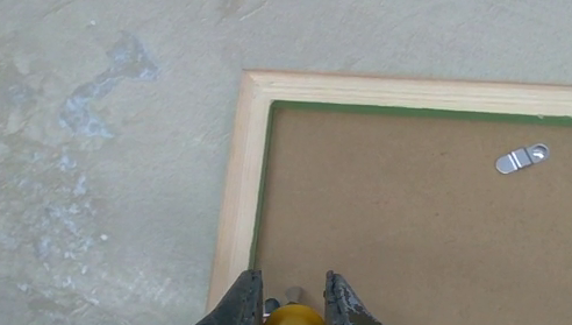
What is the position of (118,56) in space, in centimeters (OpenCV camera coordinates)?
(-8.4, -5.3, 25.9)

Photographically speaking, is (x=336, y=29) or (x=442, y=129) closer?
(x=442, y=129)

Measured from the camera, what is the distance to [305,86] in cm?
23.9

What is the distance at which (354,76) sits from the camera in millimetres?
239

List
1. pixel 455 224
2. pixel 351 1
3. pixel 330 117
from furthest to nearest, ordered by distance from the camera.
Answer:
pixel 351 1 → pixel 330 117 → pixel 455 224

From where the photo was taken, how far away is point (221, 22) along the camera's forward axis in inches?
10.25

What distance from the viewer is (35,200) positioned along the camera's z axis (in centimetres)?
23.5

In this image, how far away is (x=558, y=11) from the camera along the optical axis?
0.245 meters

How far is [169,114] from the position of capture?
0.802ft

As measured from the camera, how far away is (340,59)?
24.6 cm

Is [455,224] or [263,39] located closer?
[455,224]

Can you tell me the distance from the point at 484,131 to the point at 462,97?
0.018 metres

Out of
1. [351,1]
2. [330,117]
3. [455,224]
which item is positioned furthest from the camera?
[351,1]

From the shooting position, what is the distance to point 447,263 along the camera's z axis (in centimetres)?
20.6

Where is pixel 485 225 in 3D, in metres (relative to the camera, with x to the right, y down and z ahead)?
(0.085, 0.027, 0.211)

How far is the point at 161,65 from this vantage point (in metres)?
0.255

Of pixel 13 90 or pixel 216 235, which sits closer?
pixel 216 235

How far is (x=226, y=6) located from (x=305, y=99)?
0.069m

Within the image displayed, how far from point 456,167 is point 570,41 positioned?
86mm

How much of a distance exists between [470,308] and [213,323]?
136 millimetres

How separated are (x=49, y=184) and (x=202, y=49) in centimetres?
9.7

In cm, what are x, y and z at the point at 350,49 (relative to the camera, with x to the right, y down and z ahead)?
(3.1, -5.4, 24.8)

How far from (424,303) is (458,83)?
0.102m
